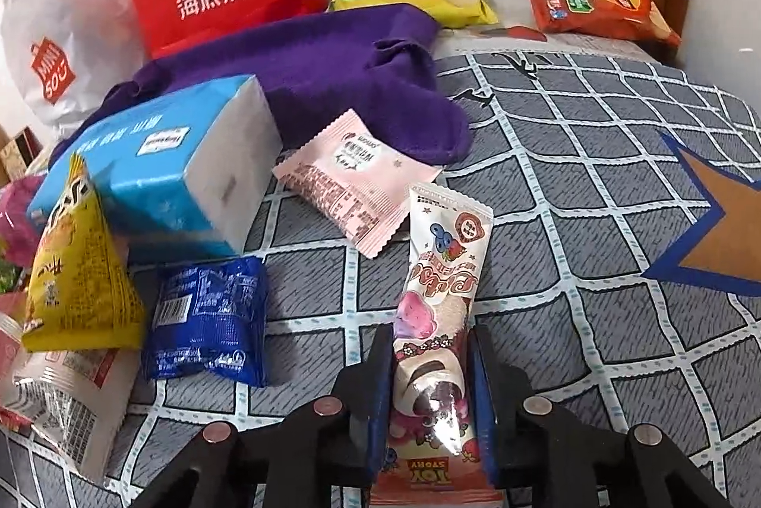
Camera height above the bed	115 mm
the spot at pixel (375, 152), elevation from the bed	20 mm
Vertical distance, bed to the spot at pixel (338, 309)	0 mm
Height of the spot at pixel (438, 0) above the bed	33 mm
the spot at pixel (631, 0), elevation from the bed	43 mm
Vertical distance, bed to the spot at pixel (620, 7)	33 mm
